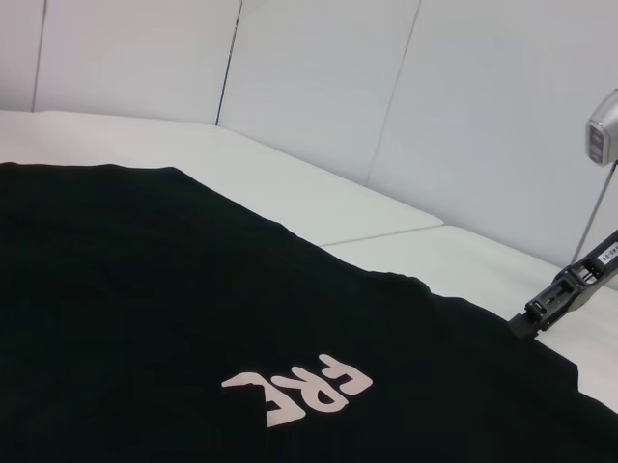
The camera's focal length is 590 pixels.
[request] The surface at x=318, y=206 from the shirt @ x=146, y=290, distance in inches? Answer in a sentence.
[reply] I'd say 16.0 inches.
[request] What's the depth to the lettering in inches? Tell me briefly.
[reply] Roughly 15.2 inches.
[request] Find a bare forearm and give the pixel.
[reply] The camera can't see the bare forearm from here.
